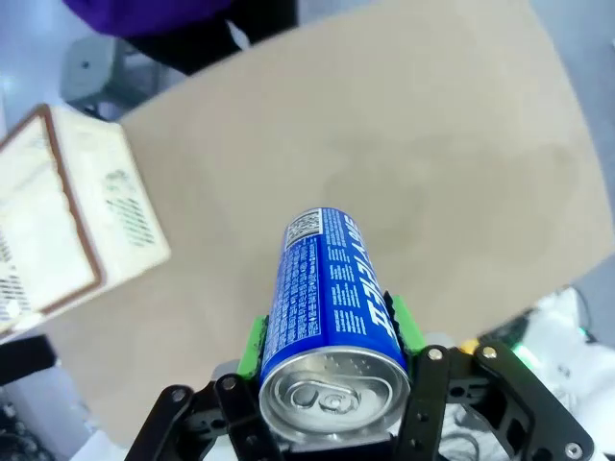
The picture puts pixel 48,415 at a depth of 60.8 inches.
The basket at 130,206 lies at roughly 18.5 inches from the camera.
The Euclidean distance from pixel 197,377 to the basket at 130,206 measures 12.9 inches.
The camera is separated from pixel 76,374 by 23.2 inches.
Comparing how far pixel 14,162 and pixel 46,416 are from the camera, the nearer is pixel 14,162.
Compared with pixel 281,287, pixel 197,377 is farther from the lens by 17.0 inches.
The camera is separated from pixel 258,76 by 20.3 inches.
